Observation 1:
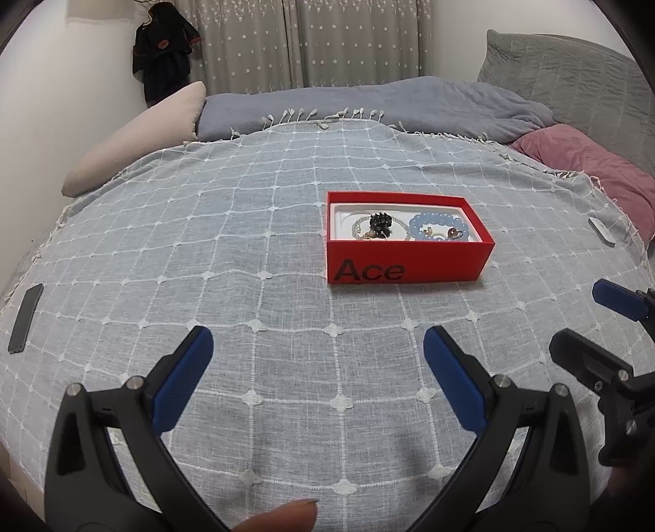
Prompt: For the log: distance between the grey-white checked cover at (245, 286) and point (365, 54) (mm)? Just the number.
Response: 2367

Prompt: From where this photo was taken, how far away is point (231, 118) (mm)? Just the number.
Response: 712

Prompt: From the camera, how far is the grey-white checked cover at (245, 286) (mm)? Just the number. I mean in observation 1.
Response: 266

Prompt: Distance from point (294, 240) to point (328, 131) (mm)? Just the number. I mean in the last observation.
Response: 495

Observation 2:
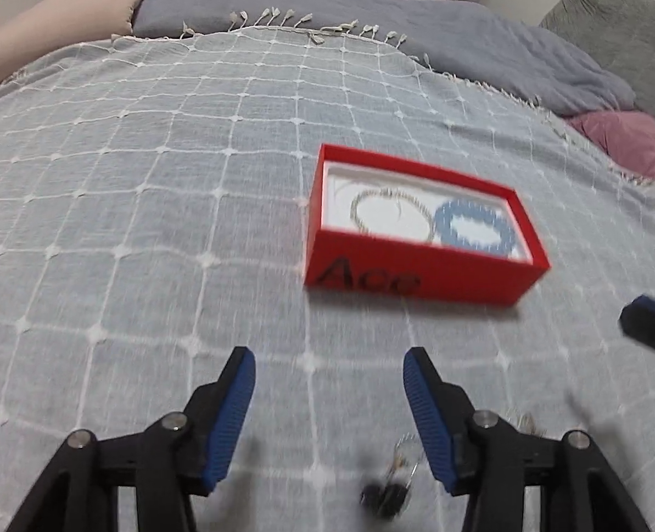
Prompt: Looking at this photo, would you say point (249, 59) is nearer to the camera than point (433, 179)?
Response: no

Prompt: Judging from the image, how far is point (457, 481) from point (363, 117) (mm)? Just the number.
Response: 419

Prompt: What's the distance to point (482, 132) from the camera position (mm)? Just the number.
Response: 433

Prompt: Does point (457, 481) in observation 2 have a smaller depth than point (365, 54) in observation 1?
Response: yes

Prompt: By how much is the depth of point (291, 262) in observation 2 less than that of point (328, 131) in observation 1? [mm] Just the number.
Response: 422

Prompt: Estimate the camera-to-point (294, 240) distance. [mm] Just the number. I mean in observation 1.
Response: 317

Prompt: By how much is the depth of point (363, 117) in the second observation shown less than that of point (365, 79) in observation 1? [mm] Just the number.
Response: 1437

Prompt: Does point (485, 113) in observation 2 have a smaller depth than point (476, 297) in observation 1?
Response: no

